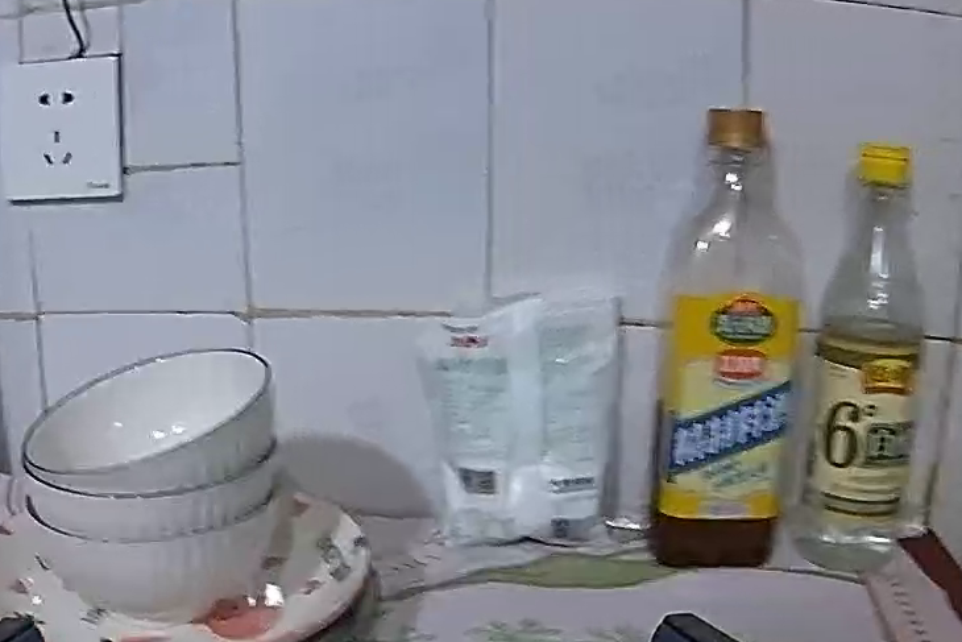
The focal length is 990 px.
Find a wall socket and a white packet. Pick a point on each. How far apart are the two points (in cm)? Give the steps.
Wall socket: pixel (57, 108), depth: about 59.7 cm
White packet: pixel (481, 357), depth: about 56.7 cm
Difference across the image: about 31.1 cm
Depth difference = 59.7 - 56.7 = 3.0 cm
Straight-line distance = sqrt(difference across the image^2 + depth difference^2) = sqrt(31.1^2 + 3.0^2) = 31.2 cm
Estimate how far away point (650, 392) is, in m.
0.585
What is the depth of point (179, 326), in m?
0.634
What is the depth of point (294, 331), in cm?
61.9
